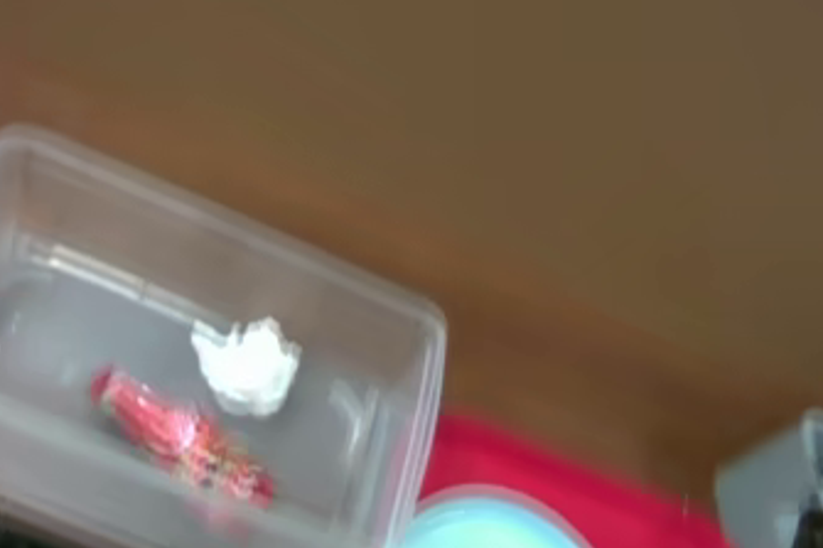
For my lab report, what is the width of the white tissue? Roughly is fine.
62 millimeters.

Say the depth of the red snack wrapper. Roughly is fine.
503 millimeters.

Which is the more faraway one, the red tray or the white tissue?
The red tray.

